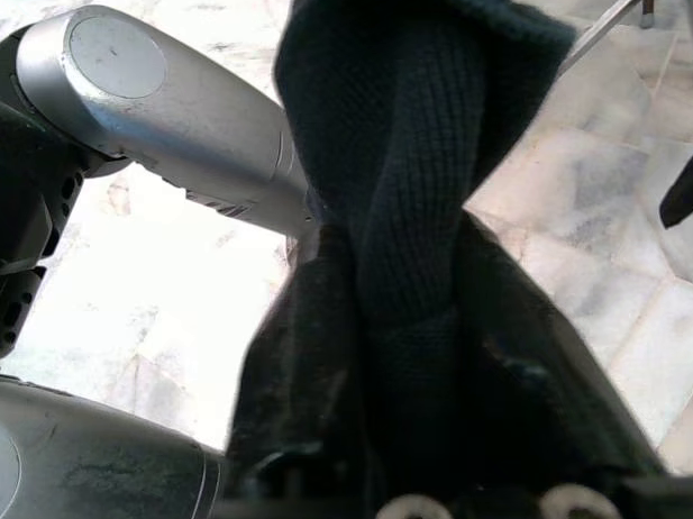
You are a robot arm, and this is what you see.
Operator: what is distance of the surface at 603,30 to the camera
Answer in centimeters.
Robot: 76.5 cm
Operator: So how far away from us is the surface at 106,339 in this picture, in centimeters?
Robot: 86.7 cm
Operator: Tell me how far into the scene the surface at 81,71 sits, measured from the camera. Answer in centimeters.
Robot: 22.3 cm
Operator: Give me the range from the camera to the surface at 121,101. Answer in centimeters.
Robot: 23.0 cm
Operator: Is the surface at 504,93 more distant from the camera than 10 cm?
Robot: No
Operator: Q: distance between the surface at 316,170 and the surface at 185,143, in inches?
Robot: 8.1 in
